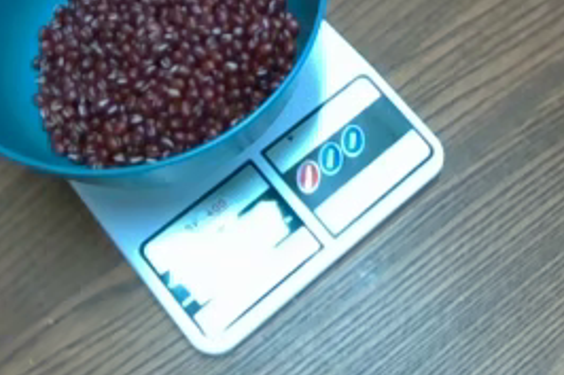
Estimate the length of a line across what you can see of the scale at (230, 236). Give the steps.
Real size ~ 15.0 cm
Edges: (141, 274), (389, 89)
Size in the image = sqrt((389 - 141)**2 + (274 - 89)**2) = 309 px
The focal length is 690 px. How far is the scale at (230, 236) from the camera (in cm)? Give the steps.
Distance = focal length * real size / size in the image = 690 * 15.0 / 309 = 33.5 cm
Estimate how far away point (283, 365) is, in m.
0.317
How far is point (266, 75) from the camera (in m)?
0.312
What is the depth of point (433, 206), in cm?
34.7
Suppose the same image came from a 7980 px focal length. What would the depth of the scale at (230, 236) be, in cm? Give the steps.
Distance = focal length * real size / size in the image = 7980 * 15.0 / 309 = 387.4 cm
